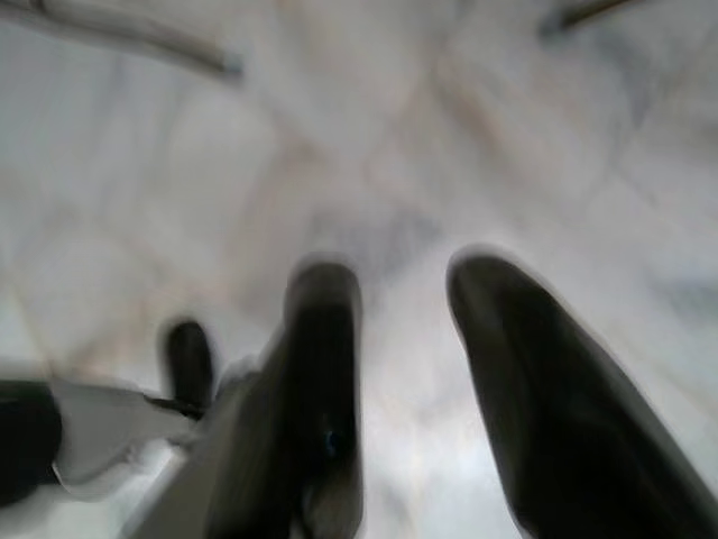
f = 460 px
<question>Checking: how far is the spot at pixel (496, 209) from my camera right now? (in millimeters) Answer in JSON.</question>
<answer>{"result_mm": 656}</answer>
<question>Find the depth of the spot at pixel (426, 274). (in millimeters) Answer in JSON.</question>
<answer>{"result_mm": 653}</answer>
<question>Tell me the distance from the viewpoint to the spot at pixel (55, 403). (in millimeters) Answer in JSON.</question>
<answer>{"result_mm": 321}</answer>
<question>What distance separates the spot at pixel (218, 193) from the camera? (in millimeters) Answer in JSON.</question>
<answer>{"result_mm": 647}</answer>
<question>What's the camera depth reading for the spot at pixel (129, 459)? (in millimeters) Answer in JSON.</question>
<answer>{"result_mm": 372}</answer>
